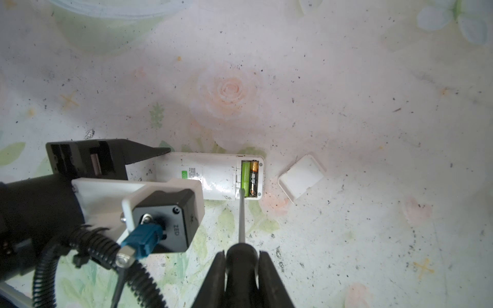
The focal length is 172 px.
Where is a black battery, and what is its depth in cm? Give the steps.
Pixel: (253, 177)
Edges: (253, 197), (254, 160)
Span in pixels = sqrt((254 - 253)^2 + (197 - 160)^2) = 37 px
Physical span ≈ 4.4 cm
Depth = focal length * physical span / span in pixels = 172 * 4.4 / 37 = 20.5 cm
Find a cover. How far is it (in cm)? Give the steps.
Pixel: (301, 177)
Edges: (283, 191), (318, 162)
Span in pixels = sqrt((318 - 283)^2 + (191 - 162)^2) = 45 px
Physical span ≈ 5.6 cm
Depth = focal length * physical span / span in pixels = 172 * 5.6 / 45 = 21.4 cm
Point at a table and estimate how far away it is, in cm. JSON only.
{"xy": [373, 106], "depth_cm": 22.5}
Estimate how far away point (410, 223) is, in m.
0.217
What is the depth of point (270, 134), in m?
0.233
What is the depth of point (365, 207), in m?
0.221
